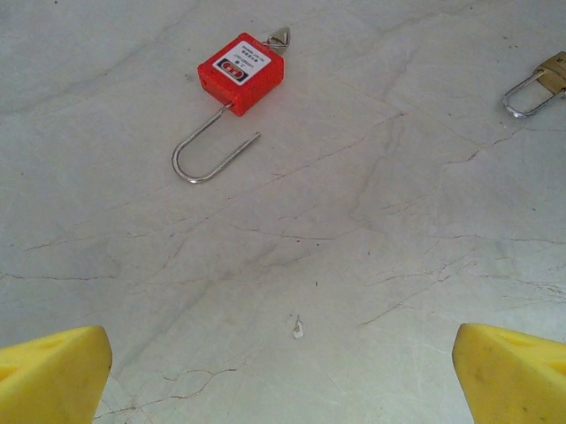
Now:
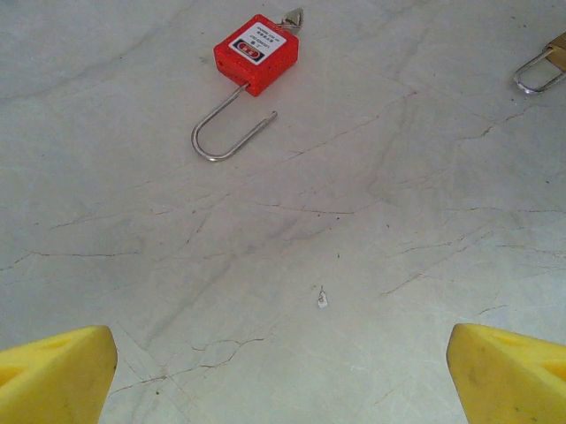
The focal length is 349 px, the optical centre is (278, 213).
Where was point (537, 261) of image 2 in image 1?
[520, 293]
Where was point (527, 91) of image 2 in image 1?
[516, 114]
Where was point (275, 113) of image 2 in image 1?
[258, 134]
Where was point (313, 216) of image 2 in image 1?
[292, 242]
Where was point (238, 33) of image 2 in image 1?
[222, 52]
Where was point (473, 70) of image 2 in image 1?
[462, 91]
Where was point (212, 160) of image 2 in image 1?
[193, 182]
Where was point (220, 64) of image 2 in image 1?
[204, 82]
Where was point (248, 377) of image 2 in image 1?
[219, 409]
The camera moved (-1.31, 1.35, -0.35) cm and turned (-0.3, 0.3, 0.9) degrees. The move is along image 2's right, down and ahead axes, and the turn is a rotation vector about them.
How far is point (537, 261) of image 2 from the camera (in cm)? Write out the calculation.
Same point in image 1: (520, 293)
Lens distortion: small
Without the rotation = (520, 293) rotated by (0.3, -0.3, -0.9) degrees = (518, 287)
Disparity in y = 287 − 261 = 26 px
Pixels from centre = 287 − 213 = 74 px
Depth = (focal length × move down − pixels from centre × move ahead) ÷ disparity = (349 × 1.35 − 74 × (-0.35)) ÷ 26 = (471.15 − (-25.9)) ÷ 26 = 497.05 ÷ 26 = 19.1 cm
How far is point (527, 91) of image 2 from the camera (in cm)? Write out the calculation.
Same point in image 1: (516, 114)
Lens distortion: small
Without the rotation = (516, 114) rotated by (0.3, -0.3, -0.9) degrees = (512, 109)
Disparity in y = 109 − 91 = 18 px
Pixels from centre = 109 − 213 = -104 px
Depth = (focal length × move down − pixels from centre × move ahead) ÷ disparity = (349 × 1.35 − (-104) × (-0.35)) ÷ 18 = (471.15 − 36.4) ÷ 18 = 434.75 ÷ 18 = 24.2 cm
